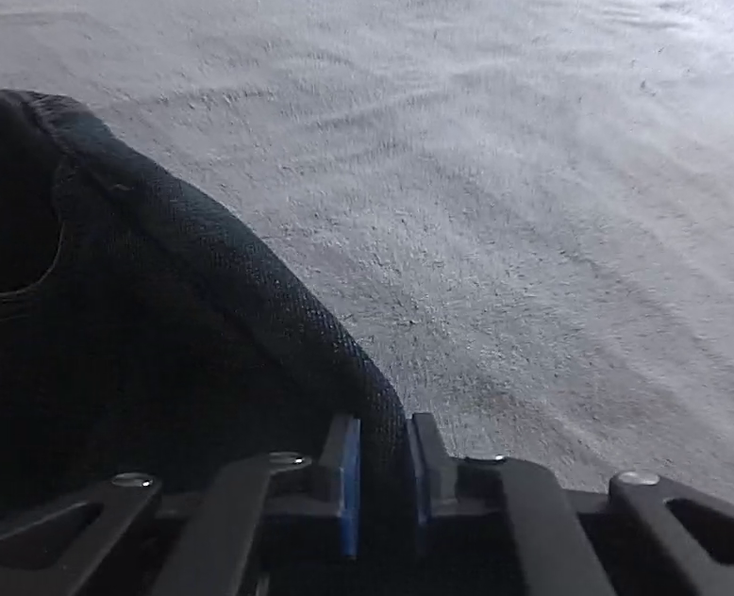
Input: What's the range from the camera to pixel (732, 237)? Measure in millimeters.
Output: 460 millimetres
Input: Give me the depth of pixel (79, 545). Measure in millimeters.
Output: 72 millimetres
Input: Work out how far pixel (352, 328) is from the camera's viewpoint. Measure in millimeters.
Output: 339 millimetres
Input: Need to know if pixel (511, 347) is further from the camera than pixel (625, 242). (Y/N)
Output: N
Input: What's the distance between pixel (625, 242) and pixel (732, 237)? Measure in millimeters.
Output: 104 millimetres
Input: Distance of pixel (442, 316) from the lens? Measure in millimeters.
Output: 356 millimetres
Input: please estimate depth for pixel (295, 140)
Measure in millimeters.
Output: 446 millimetres
